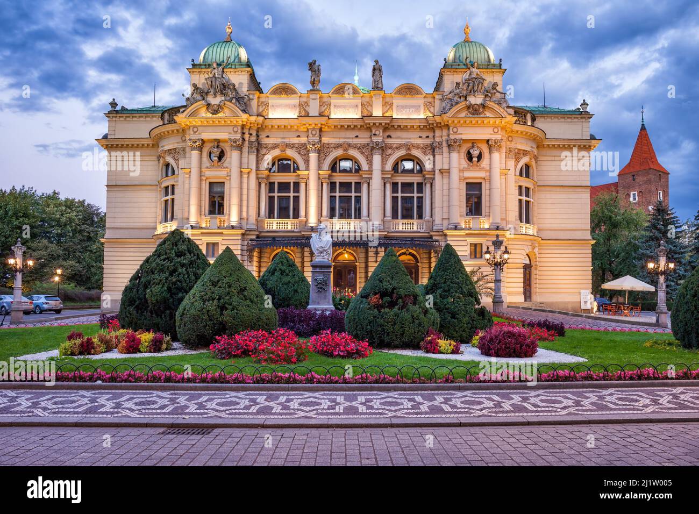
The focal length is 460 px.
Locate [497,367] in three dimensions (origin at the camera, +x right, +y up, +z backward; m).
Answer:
(3.48, -2.59, -10.86)

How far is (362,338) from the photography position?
553 inches

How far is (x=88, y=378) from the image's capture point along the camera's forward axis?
961 cm

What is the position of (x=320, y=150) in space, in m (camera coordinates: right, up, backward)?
(-2.32, 8.43, -36.56)

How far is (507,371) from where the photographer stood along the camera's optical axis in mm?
10086

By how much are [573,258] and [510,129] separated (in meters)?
12.2

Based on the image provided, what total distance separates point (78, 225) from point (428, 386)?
55.0 meters

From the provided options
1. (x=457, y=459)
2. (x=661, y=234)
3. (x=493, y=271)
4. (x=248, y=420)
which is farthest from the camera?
(x=661, y=234)

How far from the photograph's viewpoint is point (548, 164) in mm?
39344

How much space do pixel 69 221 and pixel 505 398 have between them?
55.7 metres

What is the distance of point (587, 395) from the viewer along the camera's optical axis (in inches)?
354

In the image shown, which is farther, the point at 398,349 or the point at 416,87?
the point at 416,87

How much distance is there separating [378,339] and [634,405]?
7.07 m

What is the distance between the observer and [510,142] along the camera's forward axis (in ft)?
119

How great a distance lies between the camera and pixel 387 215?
119 ft

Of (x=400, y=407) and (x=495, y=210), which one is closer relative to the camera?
(x=400, y=407)

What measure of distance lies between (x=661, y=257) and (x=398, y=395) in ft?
71.6

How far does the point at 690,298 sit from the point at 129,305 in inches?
683

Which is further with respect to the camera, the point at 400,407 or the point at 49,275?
the point at 49,275

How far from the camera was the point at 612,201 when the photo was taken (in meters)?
51.0

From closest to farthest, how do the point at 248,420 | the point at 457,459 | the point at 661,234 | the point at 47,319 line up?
the point at 457,459
the point at 248,420
the point at 47,319
the point at 661,234

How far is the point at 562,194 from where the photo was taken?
39344mm

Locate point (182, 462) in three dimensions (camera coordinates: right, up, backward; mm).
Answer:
(-2024, -2494, -5609)
